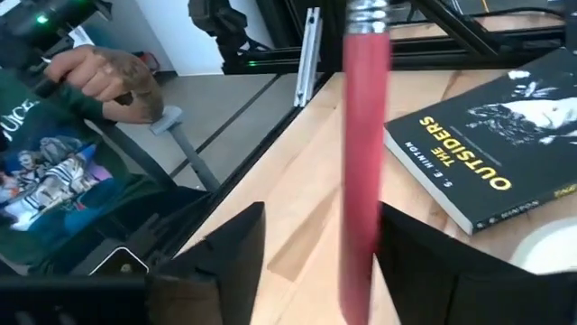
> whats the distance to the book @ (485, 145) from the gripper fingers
about 223 millimeters
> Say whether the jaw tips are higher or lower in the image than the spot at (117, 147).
lower
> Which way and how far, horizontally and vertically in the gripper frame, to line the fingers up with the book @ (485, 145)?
right 160 millimeters and down 21 millimeters
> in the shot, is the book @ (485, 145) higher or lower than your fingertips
higher
